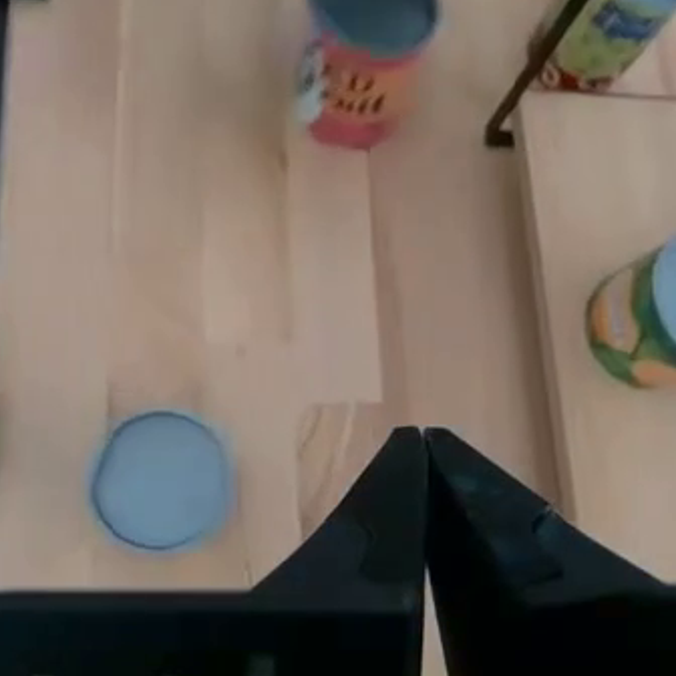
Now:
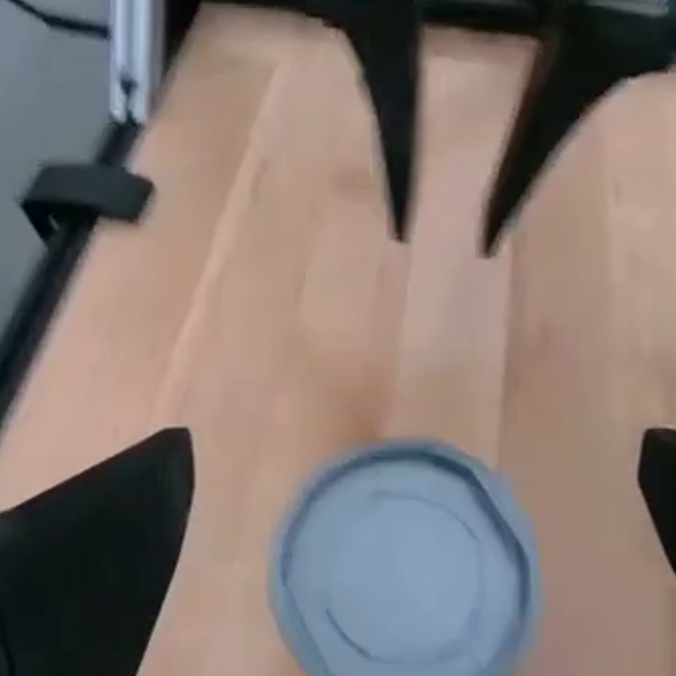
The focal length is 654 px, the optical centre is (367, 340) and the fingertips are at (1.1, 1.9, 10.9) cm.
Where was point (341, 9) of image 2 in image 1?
out of view
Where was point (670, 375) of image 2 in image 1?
[470, 87]
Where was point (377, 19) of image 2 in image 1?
out of view
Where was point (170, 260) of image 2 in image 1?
[87, 28]
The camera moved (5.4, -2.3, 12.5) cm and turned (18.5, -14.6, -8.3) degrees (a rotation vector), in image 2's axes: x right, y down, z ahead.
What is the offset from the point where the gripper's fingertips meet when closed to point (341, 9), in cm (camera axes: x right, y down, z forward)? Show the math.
Match in image 1: out of view, so can't triangulate
Estimated depth ≈ 17.3 cm
Right of the camera = (x − centre x) × depth ÷ focal length = (341 − 367) × 17.3 ÷ 654 = -0.7 cm
Down from the camera = (y − centre y) × depth ÷ focal length = (9 − 340) × 17.3 ÷ 654 = -8.8 cm
Offset = (right, down, depth) − fingertips = (-0.7, -8.8, 17.3) − (1.1, 1.9, 10.9) = (-1.8, -10.7, 6.4) cm
Between the fingers? no
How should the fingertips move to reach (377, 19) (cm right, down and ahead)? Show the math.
Match in image 1: out of view, so can't triangulate
Estimated depth ≈ 17.3 cm
Right of the camera = (x − centre x) × depth ÷ focal length = (377 − 367) × 17.3 ÷ 654 = 0.3 cm
Down from the camera = (y − centre y) × depth ÷ focal length = (19 − 340) × 17.3 ÷ 654 = -8.5 cm
Offset = (right, down, depth) − fingertips = (0.3, -8.5, 17.3) − (1.1, 1.9, 10.9) = (-0.8, -10.4, 6.4) cm
Between the fingers? no
